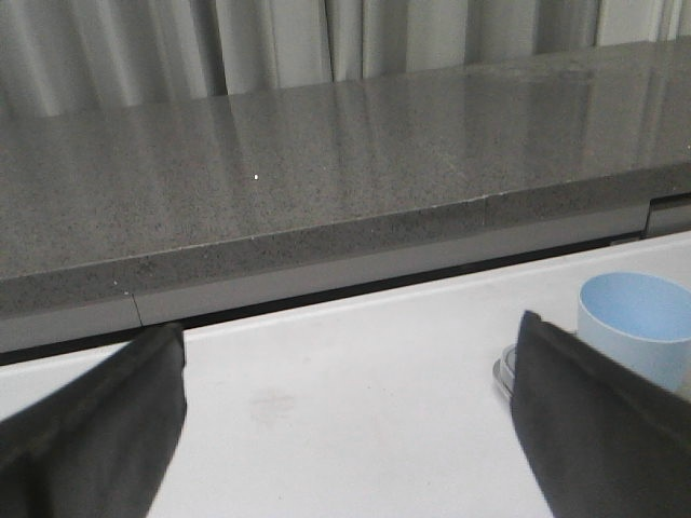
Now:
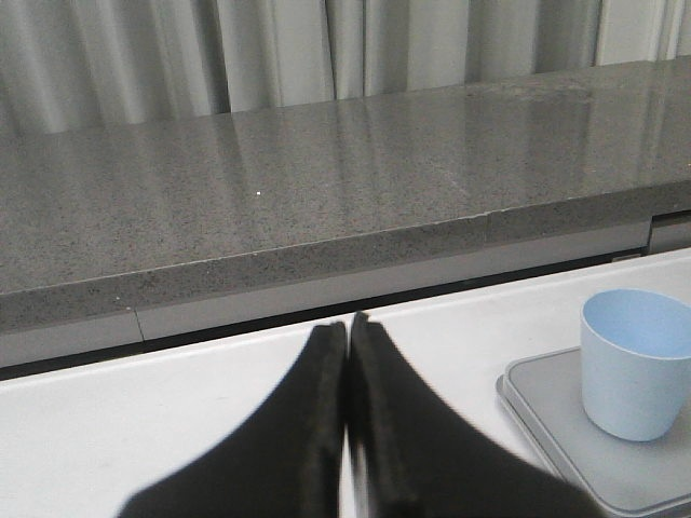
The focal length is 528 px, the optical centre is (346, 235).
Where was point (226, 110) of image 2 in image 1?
[222, 92]
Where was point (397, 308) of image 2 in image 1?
[395, 292]
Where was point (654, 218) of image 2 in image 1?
[653, 201]
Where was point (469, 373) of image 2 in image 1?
[466, 356]
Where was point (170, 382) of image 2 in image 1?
hidden
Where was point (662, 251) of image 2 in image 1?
[660, 235]
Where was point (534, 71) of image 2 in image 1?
[535, 52]
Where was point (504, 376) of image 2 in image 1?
[501, 360]
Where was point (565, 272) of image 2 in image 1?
[563, 256]
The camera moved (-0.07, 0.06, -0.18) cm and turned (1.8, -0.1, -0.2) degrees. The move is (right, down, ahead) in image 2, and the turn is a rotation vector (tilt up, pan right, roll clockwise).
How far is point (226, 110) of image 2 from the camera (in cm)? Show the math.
In image 1: (222, 92)
Lens distortion: small
Corrected for the turn = (222, 92) rotated by (-1.8, 0.1, 0.2) degrees = (224, 109)
Shift in x = 224 - 226 = -2 px, too small to triangulate
Estimated depth: about 110.1 cm
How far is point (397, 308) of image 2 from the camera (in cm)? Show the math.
In image 1: (395, 292)
Lens distortion: small
Corrected for the turn = (395, 292) rotated by (-1.8, 0.1, 0.2) degrees = (396, 309)
Shift in x = 396 - 397 = -1 px, too small to triangulate
Estimated depth: about 58.5 cm
